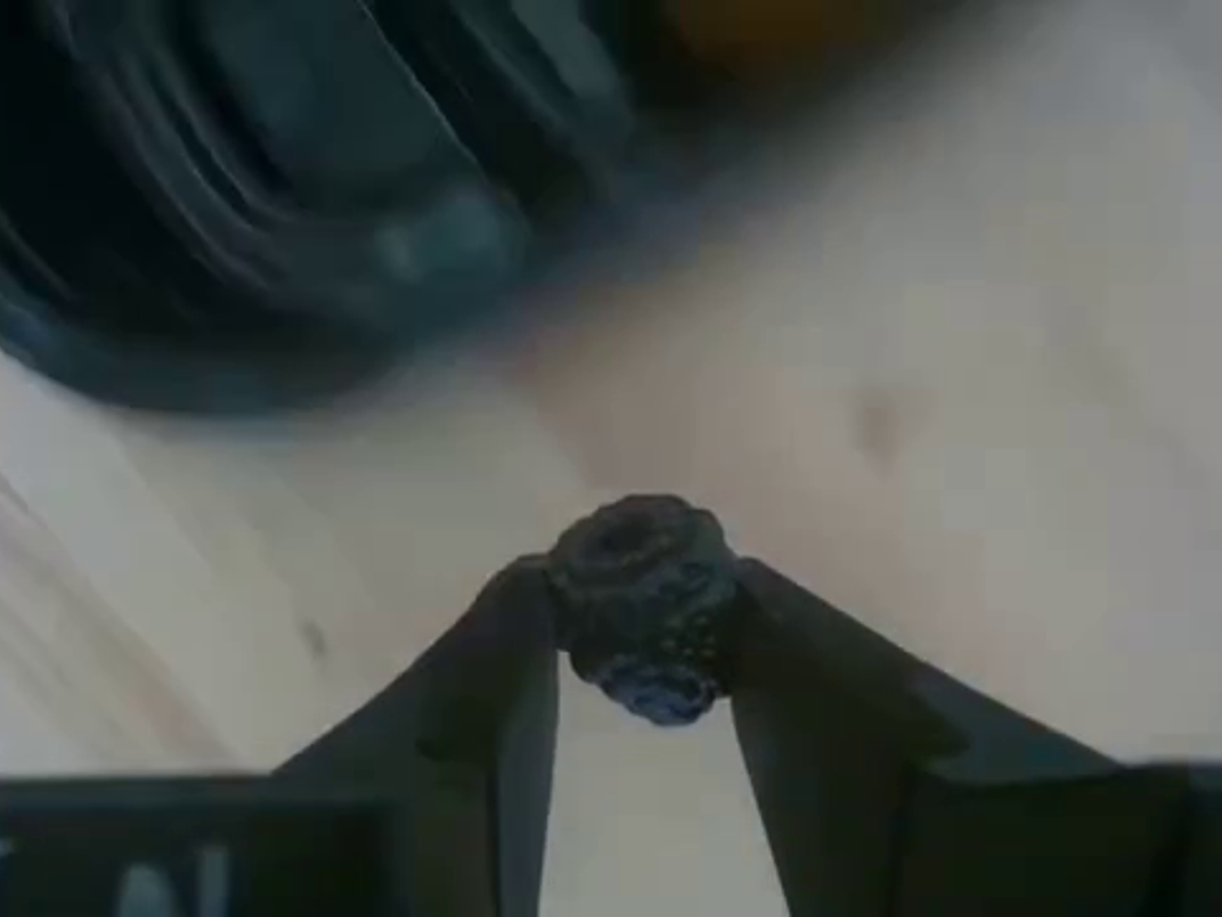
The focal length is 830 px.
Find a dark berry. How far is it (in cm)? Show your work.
Position in the image: (642, 607)
Edge pixels: (642, 495), (642, 717)
Apparent span = 717 − 495 = 222 px
Real span ≈ 2.6 cm
Depth = focal length × real span ÷ apparent span = 830 × 2.6 ÷ 222 = 9.7 cm
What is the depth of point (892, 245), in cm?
16.4
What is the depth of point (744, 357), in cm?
16.6
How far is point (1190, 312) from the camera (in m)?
0.160
